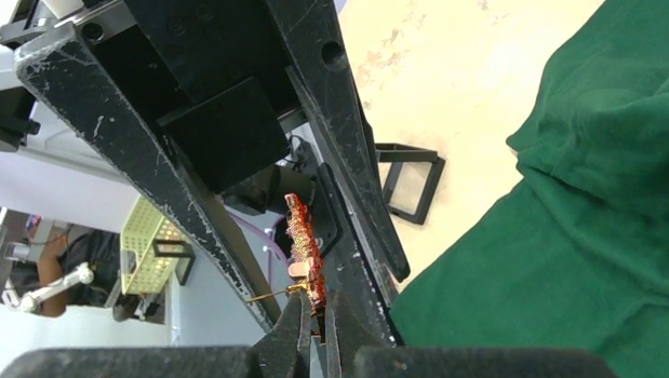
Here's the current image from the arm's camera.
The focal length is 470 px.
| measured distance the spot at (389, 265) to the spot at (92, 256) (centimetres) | 197.2 |
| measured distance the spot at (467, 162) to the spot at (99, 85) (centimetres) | 36.0 |
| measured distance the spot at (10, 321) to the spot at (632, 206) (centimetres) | 281.7 |
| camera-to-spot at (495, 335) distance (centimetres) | 36.5 |
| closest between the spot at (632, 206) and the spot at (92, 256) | spot at (632, 206) |
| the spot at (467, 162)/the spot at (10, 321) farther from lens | spot at (10, 321) |
